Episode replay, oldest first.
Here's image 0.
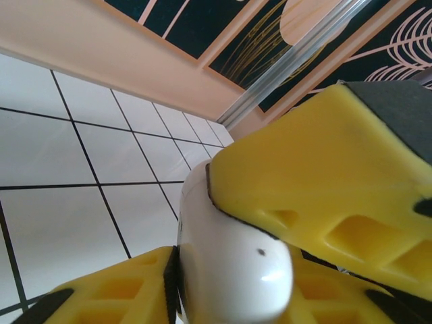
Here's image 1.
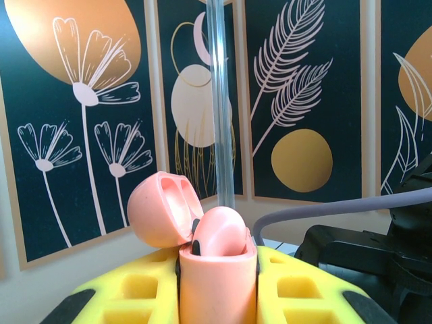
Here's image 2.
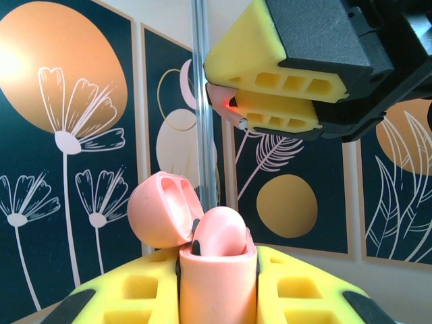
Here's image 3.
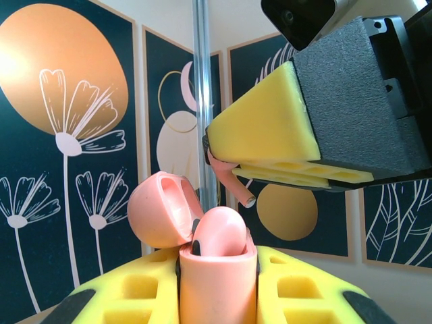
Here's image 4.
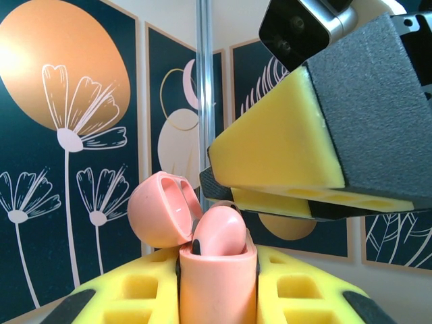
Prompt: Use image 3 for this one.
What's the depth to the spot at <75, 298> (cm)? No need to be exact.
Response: I'd say 6 cm.

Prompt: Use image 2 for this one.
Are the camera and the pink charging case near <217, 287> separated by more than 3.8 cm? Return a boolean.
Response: true

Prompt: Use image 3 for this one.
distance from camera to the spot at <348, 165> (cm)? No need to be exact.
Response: I'd estimate 9 cm.

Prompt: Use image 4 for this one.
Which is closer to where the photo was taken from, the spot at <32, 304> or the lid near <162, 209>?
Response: The lid near <162, 209> is closer to the camera.

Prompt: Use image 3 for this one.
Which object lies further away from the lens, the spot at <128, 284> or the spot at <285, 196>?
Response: The spot at <285, 196> is further.

